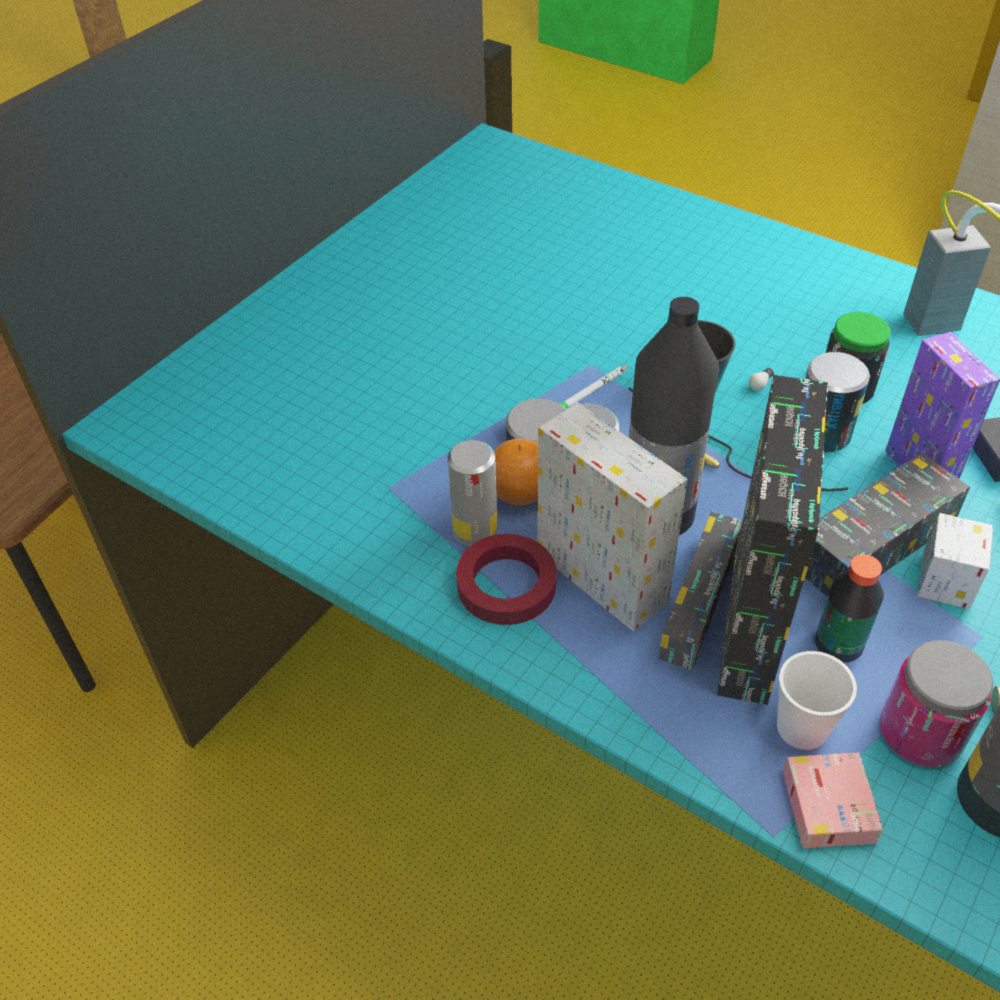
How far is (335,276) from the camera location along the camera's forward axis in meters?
1.681

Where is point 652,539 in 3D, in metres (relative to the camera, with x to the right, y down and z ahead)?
(0.154, 0.040, 1.120)

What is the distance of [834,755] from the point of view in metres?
1.083

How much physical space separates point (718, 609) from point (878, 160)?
2572mm

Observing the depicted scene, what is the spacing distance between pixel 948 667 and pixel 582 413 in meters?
0.437

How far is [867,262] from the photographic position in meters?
1.677

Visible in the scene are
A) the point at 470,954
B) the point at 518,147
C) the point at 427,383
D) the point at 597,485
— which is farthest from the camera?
the point at 518,147

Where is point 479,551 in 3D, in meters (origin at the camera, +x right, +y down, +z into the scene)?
(-0.024, 0.059, 1.275)

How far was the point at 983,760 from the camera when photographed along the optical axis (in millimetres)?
1022

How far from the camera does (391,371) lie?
153.0 centimetres

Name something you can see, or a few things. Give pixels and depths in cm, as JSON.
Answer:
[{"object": "cup", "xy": [813, 692], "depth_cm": 113.2}]

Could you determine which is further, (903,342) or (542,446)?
(903,342)

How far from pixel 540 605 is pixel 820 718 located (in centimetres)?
32.6

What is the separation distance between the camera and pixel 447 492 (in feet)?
4.500

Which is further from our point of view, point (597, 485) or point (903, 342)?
point (903, 342)

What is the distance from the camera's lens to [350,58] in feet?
5.326

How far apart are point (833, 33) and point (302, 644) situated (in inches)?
119.92

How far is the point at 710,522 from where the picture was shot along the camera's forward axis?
4.160ft
